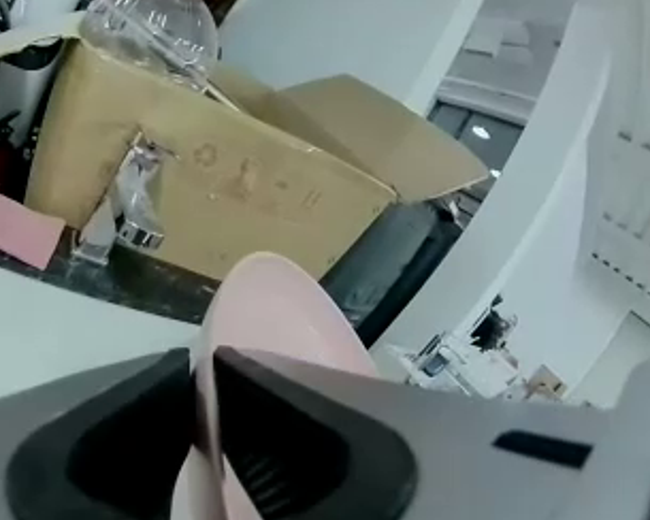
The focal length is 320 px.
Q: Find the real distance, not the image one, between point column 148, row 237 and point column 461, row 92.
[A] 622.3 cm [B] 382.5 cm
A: [A] 622.3 cm
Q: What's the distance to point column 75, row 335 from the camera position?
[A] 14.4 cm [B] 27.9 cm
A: [B] 27.9 cm
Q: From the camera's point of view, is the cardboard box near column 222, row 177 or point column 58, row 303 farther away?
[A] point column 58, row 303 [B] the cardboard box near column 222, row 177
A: [B] the cardboard box near column 222, row 177
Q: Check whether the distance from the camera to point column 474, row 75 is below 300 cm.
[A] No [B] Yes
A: [A] No
